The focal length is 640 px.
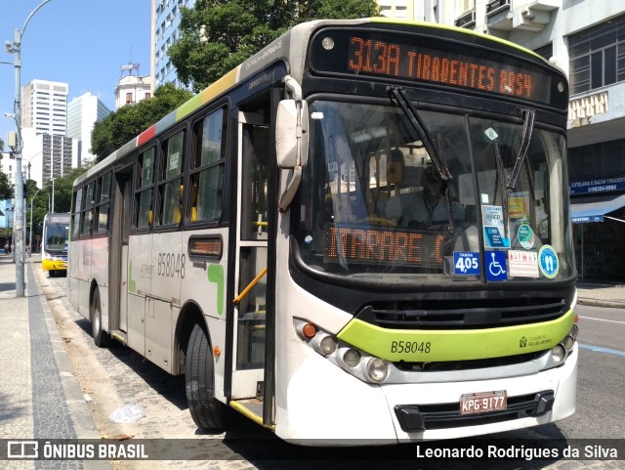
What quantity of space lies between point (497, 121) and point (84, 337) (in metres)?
9.59

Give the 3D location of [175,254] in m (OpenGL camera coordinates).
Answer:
(-1.35, -0.19, -6.31)

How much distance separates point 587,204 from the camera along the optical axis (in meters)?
21.7

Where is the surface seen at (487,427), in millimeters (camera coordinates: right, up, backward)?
(1126, -1236, -4105)

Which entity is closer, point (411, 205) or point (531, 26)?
point (411, 205)

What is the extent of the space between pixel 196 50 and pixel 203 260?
20537 mm

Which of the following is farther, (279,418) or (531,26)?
(531,26)

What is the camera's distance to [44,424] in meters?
5.70

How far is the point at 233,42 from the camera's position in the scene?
82.3 feet

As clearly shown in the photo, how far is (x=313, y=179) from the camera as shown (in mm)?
4062

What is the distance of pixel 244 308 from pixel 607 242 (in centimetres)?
2214

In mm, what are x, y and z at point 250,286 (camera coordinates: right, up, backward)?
(-468, -391, -4824)

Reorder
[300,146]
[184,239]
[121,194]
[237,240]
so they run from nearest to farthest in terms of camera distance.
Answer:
[300,146], [237,240], [184,239], [121,194]

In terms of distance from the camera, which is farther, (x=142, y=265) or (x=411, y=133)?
(x=142, y=265)

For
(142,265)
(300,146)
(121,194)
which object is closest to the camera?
(300,146)

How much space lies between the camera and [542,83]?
4.98m

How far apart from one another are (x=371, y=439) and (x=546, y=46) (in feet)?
75.1

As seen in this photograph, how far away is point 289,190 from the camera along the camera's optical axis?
13.1ft

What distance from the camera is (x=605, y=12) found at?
20656mm

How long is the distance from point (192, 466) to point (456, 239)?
105 inches

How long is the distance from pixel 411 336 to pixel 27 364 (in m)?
6.43

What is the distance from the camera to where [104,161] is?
10.3 meters

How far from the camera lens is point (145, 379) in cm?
822
